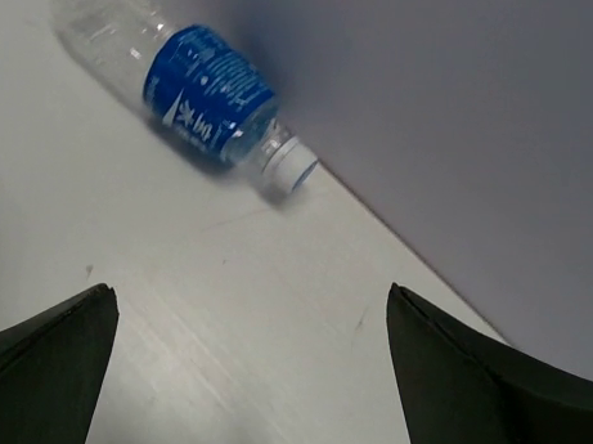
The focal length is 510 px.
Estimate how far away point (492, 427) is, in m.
0.08
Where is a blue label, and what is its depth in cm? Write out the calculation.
Location: (203, 89)
Edge pixels: (158, 53), (242, 122)
Apparent size = √((242 - 158)² + (122 - 53)²) = 109 px
Actual size ≈ 6.8 cm
Depth = focal length × actual size / apparent size = 510 × 6.8 / 109 = 31.8 cm
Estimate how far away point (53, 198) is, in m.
0.32
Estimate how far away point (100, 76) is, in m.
0.36
